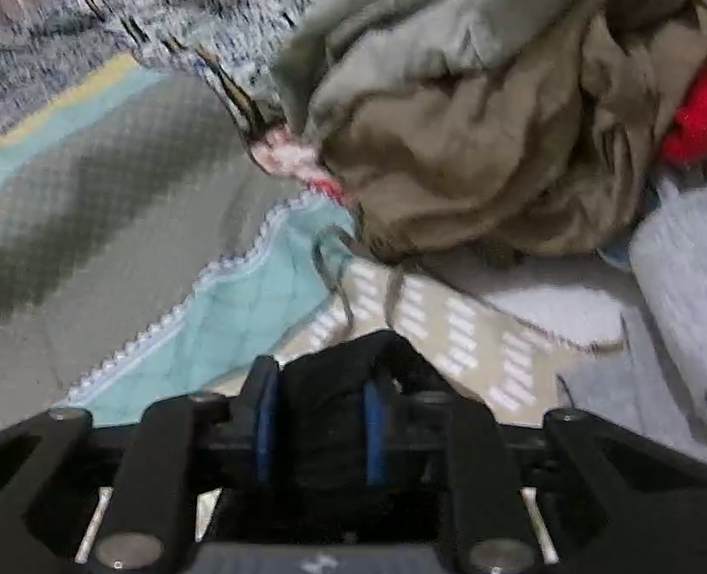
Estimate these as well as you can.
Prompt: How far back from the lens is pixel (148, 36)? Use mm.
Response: 634 millimeters

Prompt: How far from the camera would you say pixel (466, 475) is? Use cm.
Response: 7.6 centimeters

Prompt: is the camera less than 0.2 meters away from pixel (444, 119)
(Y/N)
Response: N

